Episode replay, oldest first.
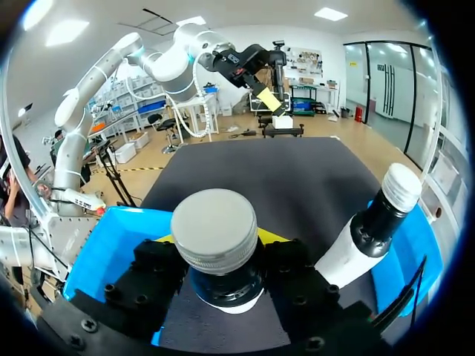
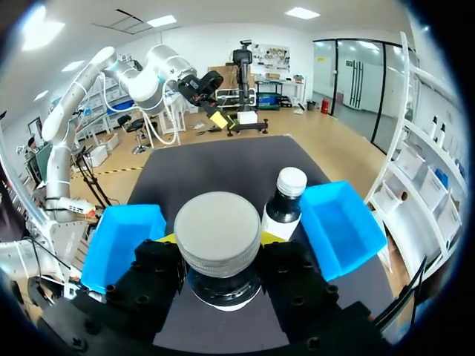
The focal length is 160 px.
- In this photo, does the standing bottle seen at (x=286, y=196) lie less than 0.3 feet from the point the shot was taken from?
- no
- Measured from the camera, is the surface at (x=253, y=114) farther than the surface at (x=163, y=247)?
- yes
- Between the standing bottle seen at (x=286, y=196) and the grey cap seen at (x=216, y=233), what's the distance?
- 0.5 feet
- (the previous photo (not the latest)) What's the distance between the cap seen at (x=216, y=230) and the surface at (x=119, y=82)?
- 17.7 feet
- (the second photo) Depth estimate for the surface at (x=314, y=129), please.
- 8.7 feet
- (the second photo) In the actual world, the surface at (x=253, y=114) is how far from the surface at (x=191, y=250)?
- 8.4 feet
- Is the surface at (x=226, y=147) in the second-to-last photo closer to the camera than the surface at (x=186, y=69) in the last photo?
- no
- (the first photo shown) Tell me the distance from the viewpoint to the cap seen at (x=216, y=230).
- 0.2 feet
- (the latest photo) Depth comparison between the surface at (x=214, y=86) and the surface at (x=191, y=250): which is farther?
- the surface at (x=214, y=86)
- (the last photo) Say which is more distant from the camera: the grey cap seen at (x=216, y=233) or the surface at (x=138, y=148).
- the surface at (x=138, y=148)
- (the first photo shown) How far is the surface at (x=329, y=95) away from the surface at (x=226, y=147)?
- 14.9 feet
